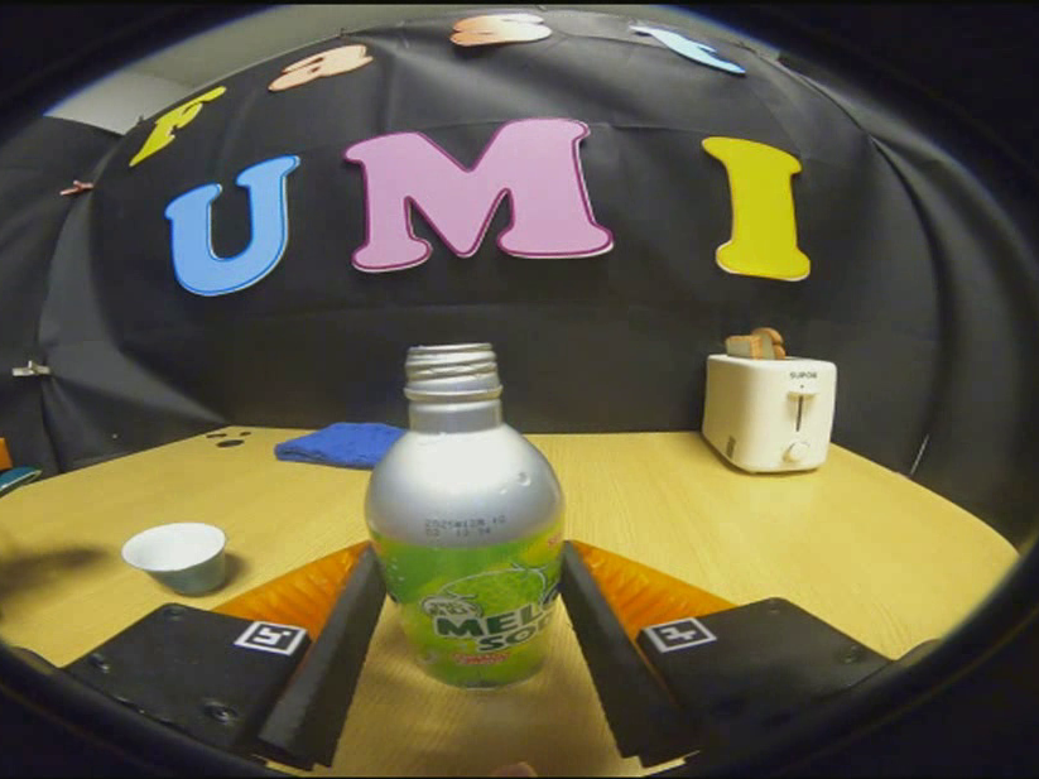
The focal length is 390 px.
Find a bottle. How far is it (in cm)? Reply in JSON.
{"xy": [463, 494], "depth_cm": 10.6}
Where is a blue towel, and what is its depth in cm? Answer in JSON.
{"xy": [351, 443], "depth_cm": 53.4}
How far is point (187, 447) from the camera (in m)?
0.60
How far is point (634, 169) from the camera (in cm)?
37.6
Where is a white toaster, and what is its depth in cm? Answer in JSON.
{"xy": [773, 395], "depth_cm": 32.7}
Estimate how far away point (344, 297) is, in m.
0.53
